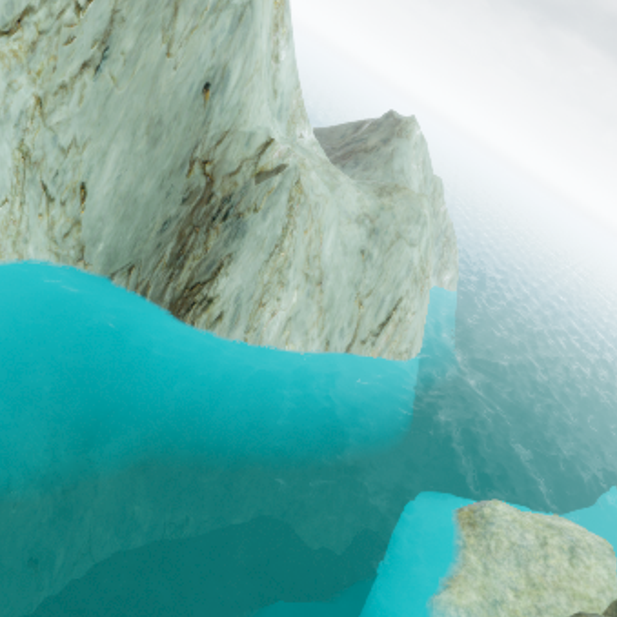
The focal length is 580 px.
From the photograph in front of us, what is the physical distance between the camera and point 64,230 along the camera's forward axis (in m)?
20.4

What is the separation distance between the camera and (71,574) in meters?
19.9

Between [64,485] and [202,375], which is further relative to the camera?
[202,375]

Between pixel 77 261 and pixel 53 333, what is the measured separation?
8.22 feet

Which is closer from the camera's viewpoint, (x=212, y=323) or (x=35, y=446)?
(x=35, y=446)

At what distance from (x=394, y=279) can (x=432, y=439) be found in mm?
15465

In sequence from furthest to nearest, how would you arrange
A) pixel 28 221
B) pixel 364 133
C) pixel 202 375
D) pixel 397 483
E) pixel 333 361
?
pixel 364 133
pixel 397 483
pixel 333 361
pixel 202 375
pixel 28 221

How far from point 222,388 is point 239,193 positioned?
6886mm

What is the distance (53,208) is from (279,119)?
9832 mm

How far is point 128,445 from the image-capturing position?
20.1 m

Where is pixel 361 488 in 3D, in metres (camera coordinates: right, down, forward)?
(2.64, 8.52, 27.08)

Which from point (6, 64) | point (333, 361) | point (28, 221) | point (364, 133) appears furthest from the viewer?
point (364, 133)

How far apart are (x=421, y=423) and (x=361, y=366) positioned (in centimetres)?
1155

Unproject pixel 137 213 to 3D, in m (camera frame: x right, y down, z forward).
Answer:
(-5.43, -3.09, 20.77)

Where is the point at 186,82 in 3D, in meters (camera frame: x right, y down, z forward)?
(-3.67, -7.19, 19.91)

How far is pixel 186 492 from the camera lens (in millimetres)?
21679

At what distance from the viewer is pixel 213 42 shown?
1968 centimetres

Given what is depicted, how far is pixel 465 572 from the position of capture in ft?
51.9

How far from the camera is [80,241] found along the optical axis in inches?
813

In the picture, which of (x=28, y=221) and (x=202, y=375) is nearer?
(x=28, y=221)

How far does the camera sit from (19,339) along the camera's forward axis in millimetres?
19083

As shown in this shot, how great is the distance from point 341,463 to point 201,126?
48.5 feet

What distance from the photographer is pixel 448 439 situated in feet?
125
